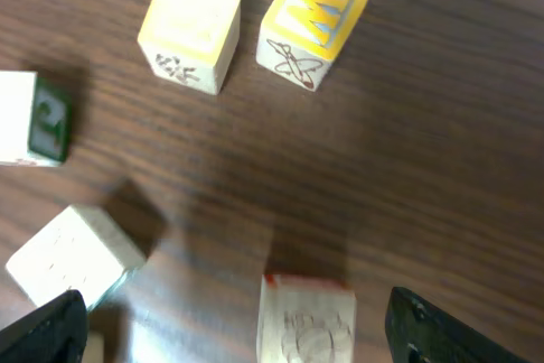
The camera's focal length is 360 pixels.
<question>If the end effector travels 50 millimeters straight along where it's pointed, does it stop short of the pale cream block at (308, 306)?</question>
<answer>no</answer>
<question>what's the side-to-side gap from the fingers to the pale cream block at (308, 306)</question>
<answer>26 millimeters to the right</answer>
